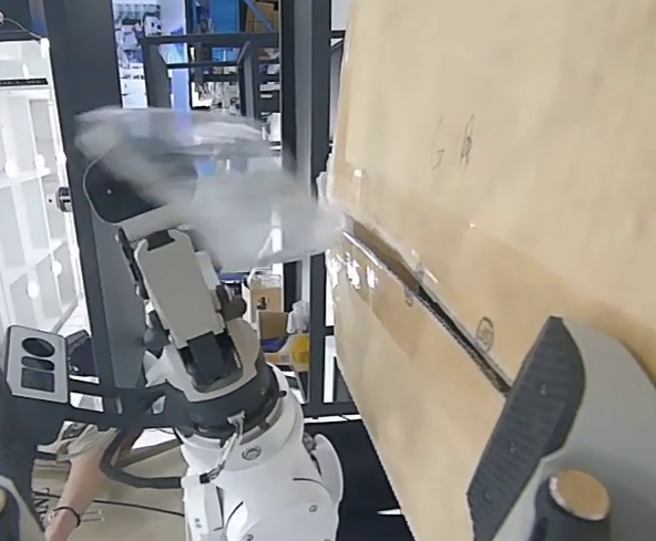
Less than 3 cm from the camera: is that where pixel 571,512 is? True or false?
False.
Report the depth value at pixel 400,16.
Approximately 21.7 cm.
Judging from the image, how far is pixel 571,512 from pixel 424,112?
Approximately 14.7 cm.
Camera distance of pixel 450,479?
Approximately 17.5 cm.
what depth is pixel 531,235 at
Approximately 12.7 cm.
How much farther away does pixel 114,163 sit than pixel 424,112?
Approximately 8.2 cm.
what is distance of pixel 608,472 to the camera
Approximately 7.6 cm.
